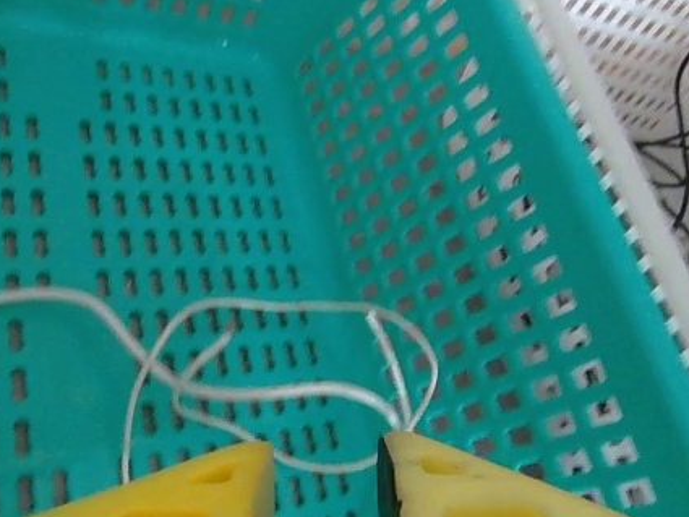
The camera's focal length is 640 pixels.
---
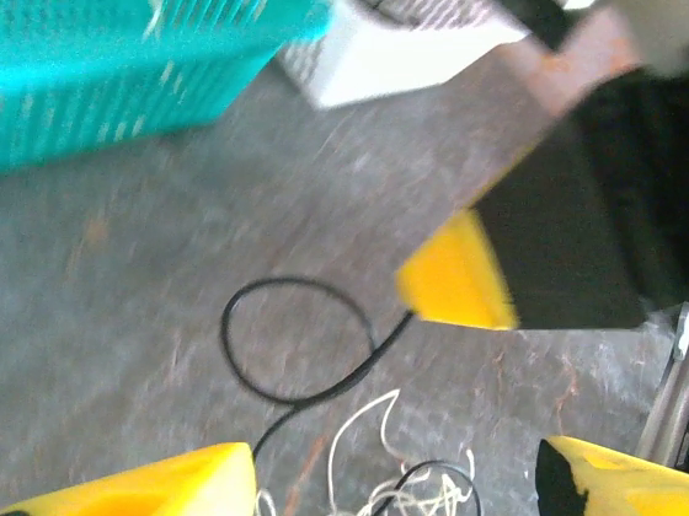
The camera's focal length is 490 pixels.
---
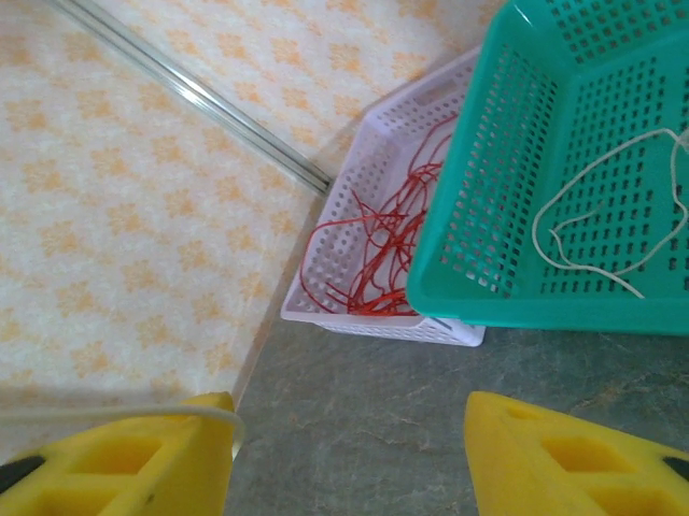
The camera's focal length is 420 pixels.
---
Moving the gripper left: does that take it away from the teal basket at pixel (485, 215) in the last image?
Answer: yes
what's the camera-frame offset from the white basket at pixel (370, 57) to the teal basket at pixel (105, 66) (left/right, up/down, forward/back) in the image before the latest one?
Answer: 98 millimetres left; 74 millimetres down; 148 millimetres back
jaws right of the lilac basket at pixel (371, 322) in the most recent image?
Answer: no
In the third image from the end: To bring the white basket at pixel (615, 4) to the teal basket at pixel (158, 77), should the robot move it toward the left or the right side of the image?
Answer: left
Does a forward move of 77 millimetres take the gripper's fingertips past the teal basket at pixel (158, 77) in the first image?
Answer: no
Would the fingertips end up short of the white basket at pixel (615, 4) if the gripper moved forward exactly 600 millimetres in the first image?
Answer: no
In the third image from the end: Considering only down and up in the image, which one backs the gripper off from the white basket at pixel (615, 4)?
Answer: down
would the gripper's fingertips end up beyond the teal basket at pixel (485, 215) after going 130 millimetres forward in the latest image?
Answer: no
